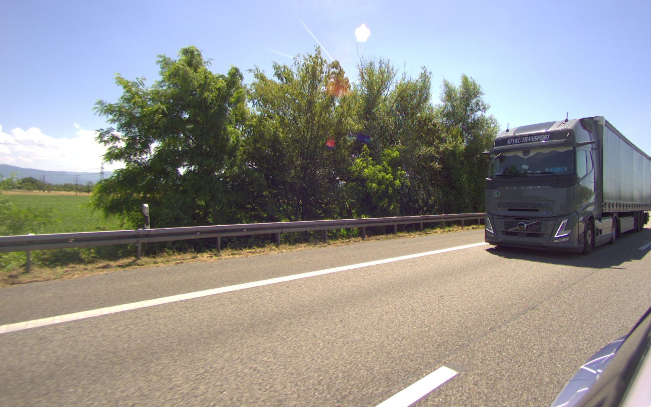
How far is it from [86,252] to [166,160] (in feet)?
11.9

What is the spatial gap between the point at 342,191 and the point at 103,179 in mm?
9926

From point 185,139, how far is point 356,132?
9589 millimetres

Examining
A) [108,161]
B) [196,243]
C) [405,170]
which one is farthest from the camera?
[405,170]

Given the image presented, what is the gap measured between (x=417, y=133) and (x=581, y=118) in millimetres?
13780

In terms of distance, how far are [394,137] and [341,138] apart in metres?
3.26

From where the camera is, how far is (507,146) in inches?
405

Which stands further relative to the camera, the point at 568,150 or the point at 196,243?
the point at 196,243

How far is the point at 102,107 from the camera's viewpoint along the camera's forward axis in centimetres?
1014

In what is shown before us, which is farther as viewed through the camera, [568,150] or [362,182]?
[362,182]

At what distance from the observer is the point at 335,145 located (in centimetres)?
1673

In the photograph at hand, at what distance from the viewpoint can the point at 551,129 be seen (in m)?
9.69

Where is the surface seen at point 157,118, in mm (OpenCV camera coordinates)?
(-5292, -2568, 10541)

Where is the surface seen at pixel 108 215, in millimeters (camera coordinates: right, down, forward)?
(-7138, 388, 10998)

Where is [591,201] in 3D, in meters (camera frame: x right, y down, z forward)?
(7.44, -0.07, 9.57)

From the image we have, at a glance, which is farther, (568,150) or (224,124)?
(224,124)

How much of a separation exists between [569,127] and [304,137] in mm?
9626

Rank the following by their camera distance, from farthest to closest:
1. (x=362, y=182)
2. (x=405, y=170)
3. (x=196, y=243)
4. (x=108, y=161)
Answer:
(x=405, y=170), (x=362, y=182), (x=196, y=243), (x=108, y=161)

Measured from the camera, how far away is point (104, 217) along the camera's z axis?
11.1 meters

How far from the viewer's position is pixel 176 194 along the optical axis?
11573 mm

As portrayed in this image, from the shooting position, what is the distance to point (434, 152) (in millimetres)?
21918

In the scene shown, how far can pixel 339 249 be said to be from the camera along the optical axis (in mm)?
10261

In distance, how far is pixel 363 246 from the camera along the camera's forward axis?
1088cm
